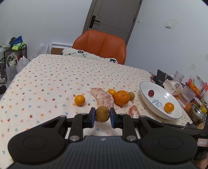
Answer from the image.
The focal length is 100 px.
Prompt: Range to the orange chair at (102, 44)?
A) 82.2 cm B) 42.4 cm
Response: A

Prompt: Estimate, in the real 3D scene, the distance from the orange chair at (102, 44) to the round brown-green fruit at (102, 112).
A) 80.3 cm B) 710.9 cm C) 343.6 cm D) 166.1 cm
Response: A

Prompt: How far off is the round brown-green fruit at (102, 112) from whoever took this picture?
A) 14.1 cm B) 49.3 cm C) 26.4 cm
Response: A

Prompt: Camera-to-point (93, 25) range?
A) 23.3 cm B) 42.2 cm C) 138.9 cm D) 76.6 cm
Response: C

